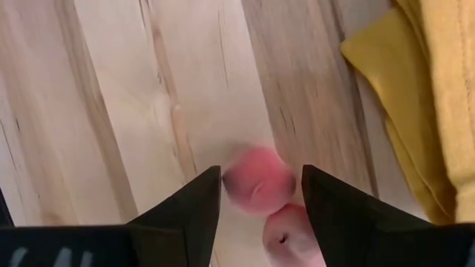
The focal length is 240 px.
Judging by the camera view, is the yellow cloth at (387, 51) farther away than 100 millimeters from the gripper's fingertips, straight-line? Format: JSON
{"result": false}
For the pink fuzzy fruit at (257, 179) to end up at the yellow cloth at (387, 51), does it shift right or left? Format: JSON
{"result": "right"}
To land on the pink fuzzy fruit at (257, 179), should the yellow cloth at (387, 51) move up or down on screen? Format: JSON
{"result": "down"}
